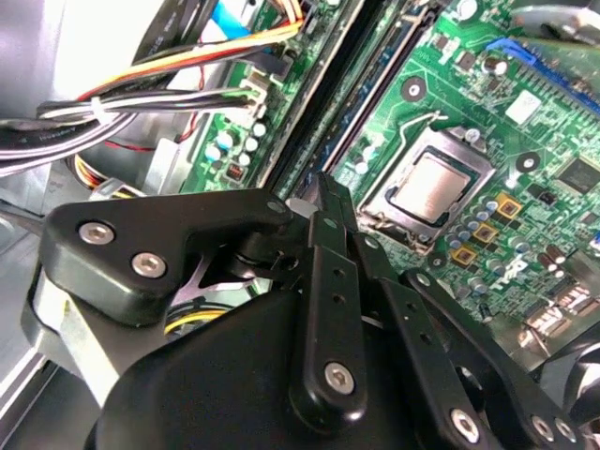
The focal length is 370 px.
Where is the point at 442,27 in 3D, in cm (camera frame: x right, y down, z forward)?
(6.4, -8.7, 16.4)

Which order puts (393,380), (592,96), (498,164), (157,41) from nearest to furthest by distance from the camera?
(393,380) → (157,41) → (592,96) → (498,164)

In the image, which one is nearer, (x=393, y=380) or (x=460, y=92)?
(x=393, y=380)

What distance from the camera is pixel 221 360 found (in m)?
0.07

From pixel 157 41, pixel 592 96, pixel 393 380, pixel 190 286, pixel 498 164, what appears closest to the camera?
pixel 393 380

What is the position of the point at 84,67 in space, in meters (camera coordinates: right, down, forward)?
(-0.113, -0.081, 0.194)

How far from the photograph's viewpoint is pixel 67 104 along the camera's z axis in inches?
5.18

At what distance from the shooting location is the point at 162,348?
6.5 cm

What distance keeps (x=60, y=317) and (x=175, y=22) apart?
0.10 meters

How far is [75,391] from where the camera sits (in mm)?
208

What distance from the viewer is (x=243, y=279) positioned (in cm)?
11.2

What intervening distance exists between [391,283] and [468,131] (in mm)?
117

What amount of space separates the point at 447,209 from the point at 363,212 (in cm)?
4.6

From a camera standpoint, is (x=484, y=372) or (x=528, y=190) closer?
(x=484, y=372)

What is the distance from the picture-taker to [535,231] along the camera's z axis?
0.22m

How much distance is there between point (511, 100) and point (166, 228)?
0.17 m

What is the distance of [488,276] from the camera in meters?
0.23

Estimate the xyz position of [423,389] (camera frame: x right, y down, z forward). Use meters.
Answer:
(0.024, 0.033, 0.072)

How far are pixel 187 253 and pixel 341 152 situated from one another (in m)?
0.12

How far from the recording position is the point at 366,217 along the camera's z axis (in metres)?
0.21

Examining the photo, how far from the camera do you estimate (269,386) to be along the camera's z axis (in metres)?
0.07

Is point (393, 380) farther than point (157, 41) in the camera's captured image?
No

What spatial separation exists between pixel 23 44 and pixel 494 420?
0.837 ft
